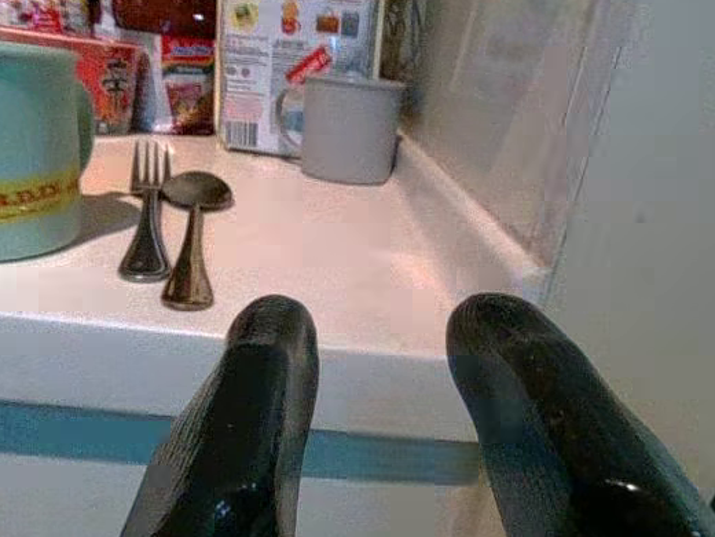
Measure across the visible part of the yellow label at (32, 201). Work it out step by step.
Actual size ≈ 1.7 cm
Edges: (28, 176), (36, 217)
Size in pixels = √((36 − 28)² + (217 − 176)²) = 42 px
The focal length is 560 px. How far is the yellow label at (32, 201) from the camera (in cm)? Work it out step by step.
Distance = focal length × actual size / size in pixels = 560 × 1.7 / 42 = 22.7 cm
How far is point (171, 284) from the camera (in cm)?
21.9
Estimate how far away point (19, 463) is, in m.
0.231
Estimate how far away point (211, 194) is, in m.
0.340
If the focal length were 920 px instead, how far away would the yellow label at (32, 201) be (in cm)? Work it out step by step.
Distance = focal length × actual size / size in pixels = 920 × 1.7 / 42 = 37.2 cm
